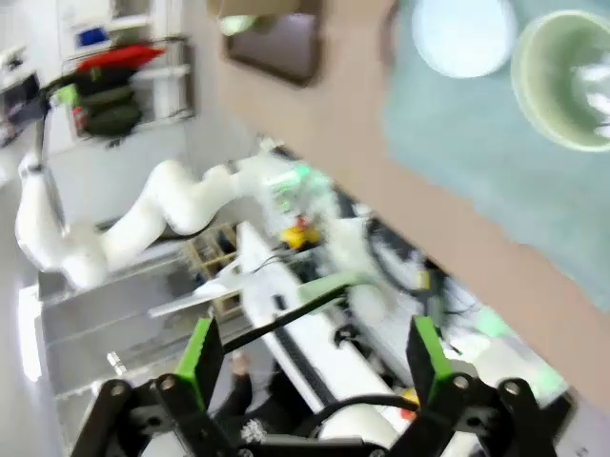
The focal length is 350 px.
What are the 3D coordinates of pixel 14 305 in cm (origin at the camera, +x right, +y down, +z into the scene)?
(-286.3, 65.1, 246.8)

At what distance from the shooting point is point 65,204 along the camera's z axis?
3.668 meters

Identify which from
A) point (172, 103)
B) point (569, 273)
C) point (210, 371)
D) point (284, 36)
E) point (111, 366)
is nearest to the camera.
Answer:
point (210, 371)

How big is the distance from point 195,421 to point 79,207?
477.6cm

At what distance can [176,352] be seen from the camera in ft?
9.868

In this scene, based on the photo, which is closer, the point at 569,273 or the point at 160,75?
the point at 569,273

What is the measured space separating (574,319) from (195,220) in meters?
0.807

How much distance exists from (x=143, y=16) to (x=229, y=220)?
2.690m

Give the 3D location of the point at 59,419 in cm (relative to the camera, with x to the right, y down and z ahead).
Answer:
(-227.6, 166.1, 227.3)

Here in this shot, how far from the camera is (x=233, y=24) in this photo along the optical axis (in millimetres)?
644

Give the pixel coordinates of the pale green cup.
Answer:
(567,80)

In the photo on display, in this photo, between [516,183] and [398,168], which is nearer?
[516,183]

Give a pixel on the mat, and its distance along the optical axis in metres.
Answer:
(496, 162), 0.351 metres

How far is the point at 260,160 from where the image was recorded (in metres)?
0.984

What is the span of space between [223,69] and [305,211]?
19.31 inches

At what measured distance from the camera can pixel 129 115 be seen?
3.414m

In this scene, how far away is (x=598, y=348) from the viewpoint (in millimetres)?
299

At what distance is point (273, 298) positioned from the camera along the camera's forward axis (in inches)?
49.98

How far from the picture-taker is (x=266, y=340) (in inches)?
61.40
